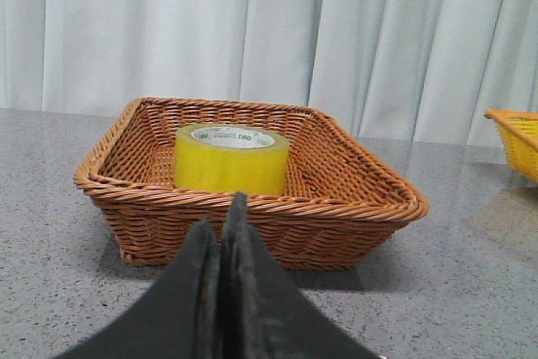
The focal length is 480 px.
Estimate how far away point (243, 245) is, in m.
0.100
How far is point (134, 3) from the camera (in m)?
0.742
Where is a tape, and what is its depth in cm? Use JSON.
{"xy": [218, 156], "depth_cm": 40.4}
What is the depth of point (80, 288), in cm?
30.9
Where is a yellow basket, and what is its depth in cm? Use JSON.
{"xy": [517, 126], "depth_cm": 59.8}
